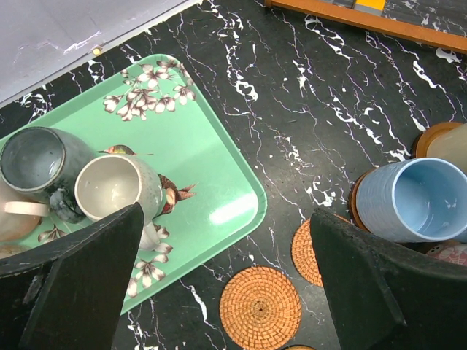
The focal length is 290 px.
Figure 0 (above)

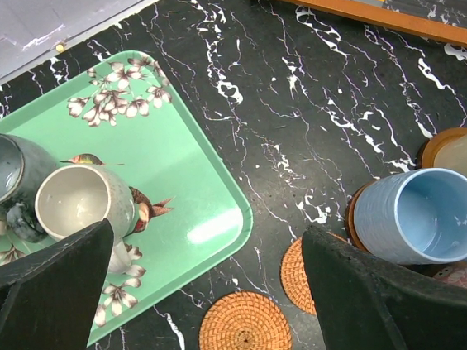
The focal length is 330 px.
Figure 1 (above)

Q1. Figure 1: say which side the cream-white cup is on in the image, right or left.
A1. left

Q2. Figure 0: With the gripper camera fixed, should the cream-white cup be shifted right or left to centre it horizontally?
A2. right

